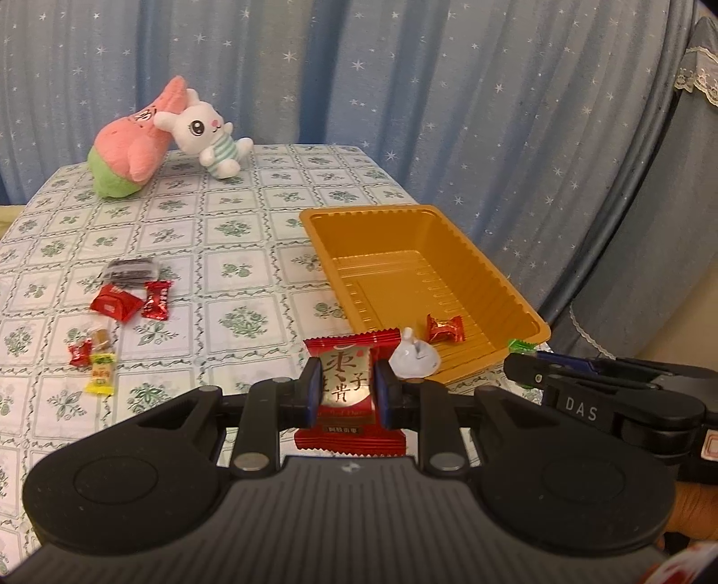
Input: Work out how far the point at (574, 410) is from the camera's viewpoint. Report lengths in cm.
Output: roughly 12.1 cm
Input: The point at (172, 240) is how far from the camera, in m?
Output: roughly 0.422 m
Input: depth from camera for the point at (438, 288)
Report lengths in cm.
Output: roughly 44.9 cm
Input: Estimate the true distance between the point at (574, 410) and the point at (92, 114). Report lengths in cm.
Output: roughly 113.3 cm
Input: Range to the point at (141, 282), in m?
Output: roughly 0.344 m
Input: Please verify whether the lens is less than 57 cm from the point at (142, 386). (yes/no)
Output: yes
